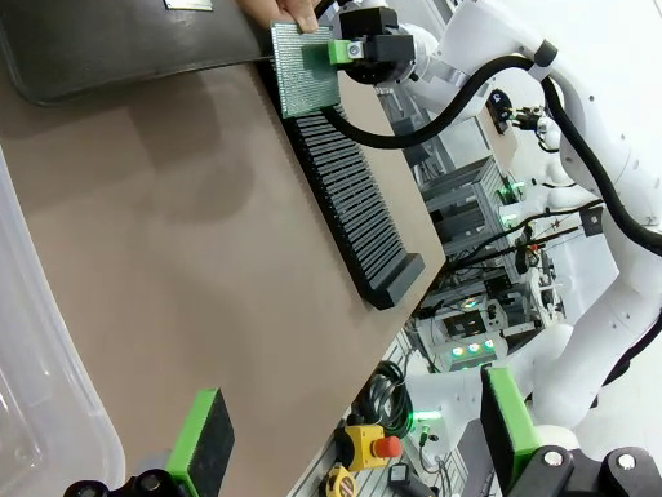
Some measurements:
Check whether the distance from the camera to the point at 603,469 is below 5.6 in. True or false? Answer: true
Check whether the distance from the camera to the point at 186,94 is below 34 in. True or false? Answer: true
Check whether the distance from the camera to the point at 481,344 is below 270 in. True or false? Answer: true
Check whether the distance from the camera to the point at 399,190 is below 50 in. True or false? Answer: true
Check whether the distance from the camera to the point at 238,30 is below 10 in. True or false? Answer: false
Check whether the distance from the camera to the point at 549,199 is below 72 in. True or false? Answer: false
